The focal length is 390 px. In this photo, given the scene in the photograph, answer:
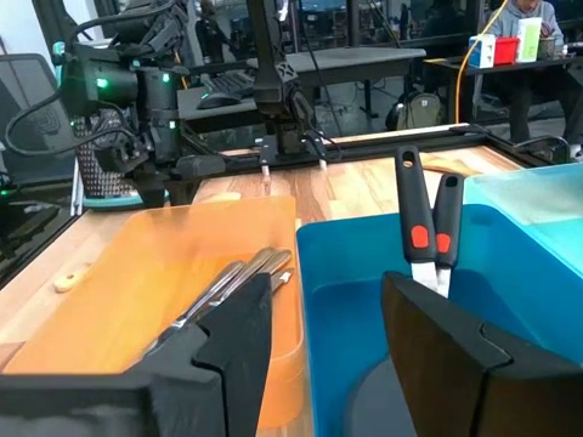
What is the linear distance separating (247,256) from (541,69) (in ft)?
8.396

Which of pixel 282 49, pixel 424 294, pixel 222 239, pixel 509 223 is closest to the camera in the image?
pixel 424 294

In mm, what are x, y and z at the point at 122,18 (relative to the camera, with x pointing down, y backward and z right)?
(-227, -449, -193)

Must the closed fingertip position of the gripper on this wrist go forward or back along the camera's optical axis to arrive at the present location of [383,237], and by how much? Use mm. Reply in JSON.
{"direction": "forward", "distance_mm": 270}

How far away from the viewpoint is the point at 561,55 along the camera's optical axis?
220.2cm

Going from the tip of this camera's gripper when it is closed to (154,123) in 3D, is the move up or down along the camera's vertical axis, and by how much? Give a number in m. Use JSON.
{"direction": "up", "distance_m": 0.130}

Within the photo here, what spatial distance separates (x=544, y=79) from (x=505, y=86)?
22.1 cm

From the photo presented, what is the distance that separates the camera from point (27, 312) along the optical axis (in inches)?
16.20

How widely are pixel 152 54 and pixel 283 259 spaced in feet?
0.935

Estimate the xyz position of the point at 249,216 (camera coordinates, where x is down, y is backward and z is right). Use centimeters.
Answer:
(-0.2, -44.0, -4.6)

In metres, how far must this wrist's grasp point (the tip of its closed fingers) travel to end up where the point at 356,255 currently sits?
0.288

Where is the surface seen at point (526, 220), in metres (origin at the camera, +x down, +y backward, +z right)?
(0.002, -0.464, 0.278)

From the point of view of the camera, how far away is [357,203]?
0.566 m

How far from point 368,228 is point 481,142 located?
51.2 centimetres

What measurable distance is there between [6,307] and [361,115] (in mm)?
3047

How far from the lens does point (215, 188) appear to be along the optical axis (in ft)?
2.292

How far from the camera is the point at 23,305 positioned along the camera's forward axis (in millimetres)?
428

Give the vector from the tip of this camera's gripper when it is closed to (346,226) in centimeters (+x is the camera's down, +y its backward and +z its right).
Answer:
(-1.2, -26.3, 4.1)

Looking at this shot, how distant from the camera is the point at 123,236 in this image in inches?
16.06

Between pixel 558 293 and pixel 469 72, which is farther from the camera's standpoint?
pixel 469 72

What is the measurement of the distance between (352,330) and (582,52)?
2.819 metres

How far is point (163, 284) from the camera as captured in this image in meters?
0.427

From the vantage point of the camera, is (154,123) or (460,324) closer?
(460,324)

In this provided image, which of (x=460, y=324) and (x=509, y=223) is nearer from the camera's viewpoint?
(x=460, y=324)

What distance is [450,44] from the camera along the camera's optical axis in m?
2.746

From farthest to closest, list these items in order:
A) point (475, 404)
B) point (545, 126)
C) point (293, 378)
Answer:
point (545, 126)
point (293, 378)
point (475, 404)

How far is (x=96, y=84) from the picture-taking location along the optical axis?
16.80 inches
